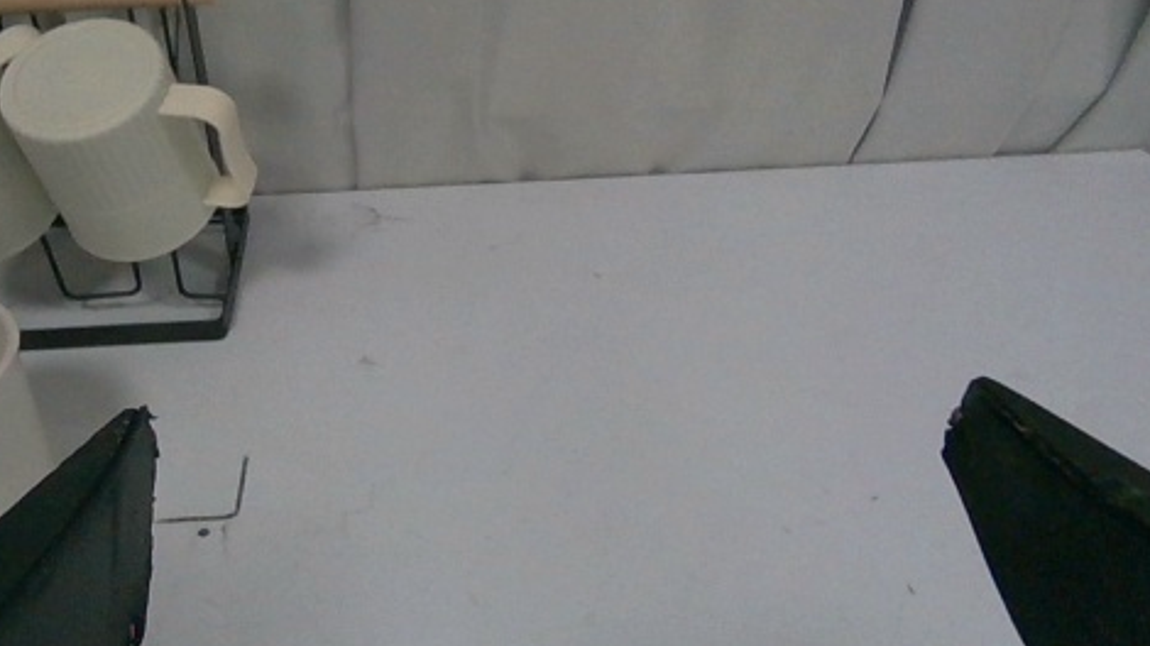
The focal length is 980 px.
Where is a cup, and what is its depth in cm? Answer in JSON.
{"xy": [94, 103], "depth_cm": 42.2}
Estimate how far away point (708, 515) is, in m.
0.415
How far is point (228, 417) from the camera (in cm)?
47.2
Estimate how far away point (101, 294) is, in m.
0.546
